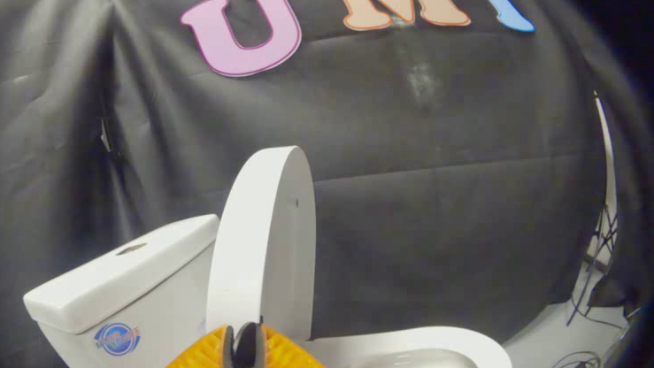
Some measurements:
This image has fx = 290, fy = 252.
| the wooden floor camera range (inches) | Not found |
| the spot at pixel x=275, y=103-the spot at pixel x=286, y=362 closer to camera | spot at pixel x=286, y=362 |
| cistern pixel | x=122, y=288 |
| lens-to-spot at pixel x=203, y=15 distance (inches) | 27.3 |
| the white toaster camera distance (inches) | Can't see any white toaster |
